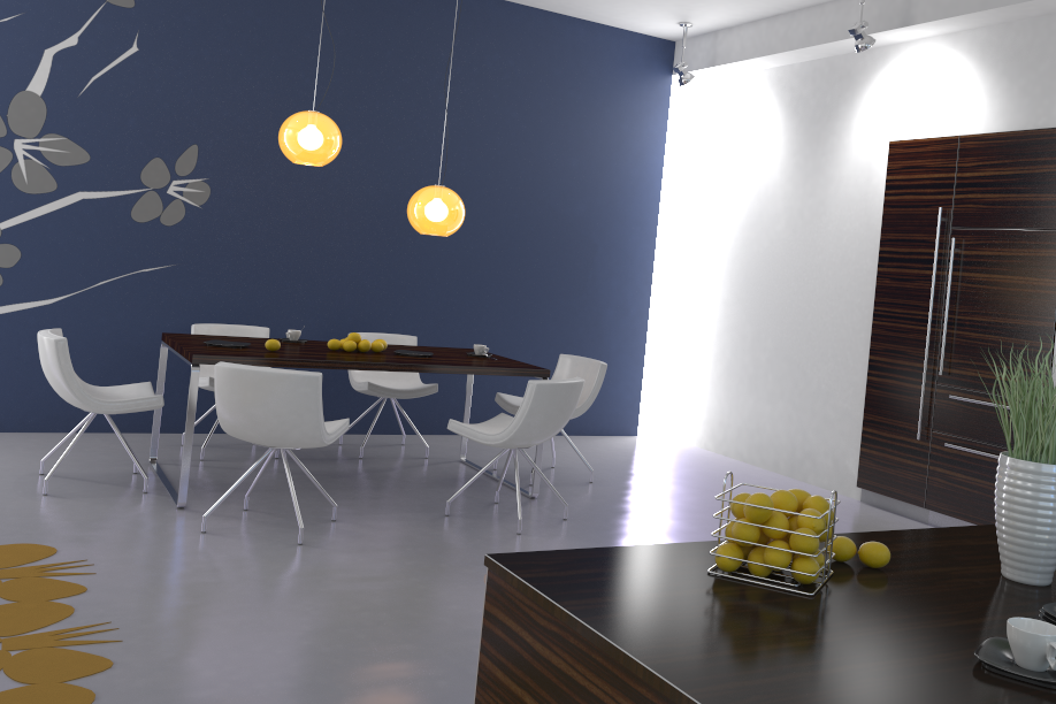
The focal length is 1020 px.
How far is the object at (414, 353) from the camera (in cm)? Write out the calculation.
Edge pixels: (395, 352), (433, 354)
True size ≈ 22.9 cm
Size in pixels = √((433 − 395)² + (354 − 352)²) = 38 px
Depth = focal length × true size / size in pixels = 1020 × 22.9 / 38 = 614.7 cm
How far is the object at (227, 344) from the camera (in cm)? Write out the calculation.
Edge pixels: (204, 342), (249, 345)
True size ≈ 25.1 cm
Size in pixels = √((249 − 204)² + (345 − 342)²) = 45 px
Depth = focal length × true size / size in pixels = 1020 × 25.1 / 45 = 568.9 cm
